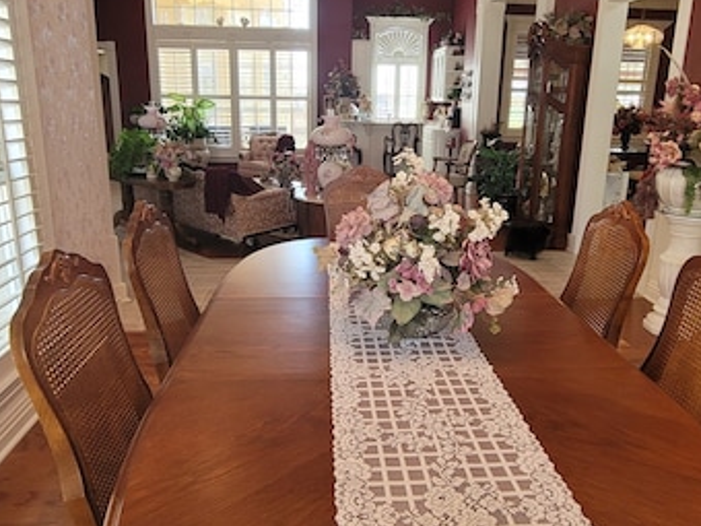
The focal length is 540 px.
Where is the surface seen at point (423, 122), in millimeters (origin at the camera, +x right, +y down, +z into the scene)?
(1162, -2240, 8357)

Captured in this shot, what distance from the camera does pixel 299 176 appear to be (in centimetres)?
570

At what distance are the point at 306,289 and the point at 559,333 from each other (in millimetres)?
771

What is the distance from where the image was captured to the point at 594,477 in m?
0.91

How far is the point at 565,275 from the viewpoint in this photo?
13.3ft

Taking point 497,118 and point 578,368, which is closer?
point 578,368

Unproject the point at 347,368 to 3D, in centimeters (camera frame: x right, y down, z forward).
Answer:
(-1, 23, 124)

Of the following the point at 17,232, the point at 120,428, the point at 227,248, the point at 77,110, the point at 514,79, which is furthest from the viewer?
the point at 514,79

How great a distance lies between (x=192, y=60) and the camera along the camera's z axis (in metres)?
7.39

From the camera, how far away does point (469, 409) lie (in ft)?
3.56

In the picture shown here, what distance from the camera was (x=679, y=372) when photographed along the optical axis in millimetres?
1332

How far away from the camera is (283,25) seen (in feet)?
24.1

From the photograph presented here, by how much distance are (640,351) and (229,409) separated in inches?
103

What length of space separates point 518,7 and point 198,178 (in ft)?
14.3

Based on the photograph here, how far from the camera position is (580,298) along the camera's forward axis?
1866mm

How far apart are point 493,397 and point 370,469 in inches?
13.7

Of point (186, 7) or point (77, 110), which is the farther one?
point (186, 7)

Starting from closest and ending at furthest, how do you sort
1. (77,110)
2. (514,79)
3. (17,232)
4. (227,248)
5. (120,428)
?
(120,428) → (17,232) → (77,110) → (227,248) → (514,79)

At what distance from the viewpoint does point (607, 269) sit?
68.4 inches

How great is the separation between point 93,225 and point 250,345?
2.08m

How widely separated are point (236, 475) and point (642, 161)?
6.11 m

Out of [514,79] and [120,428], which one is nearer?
[120,428]

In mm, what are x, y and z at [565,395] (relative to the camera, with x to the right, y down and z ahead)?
(457, 276, 1147)
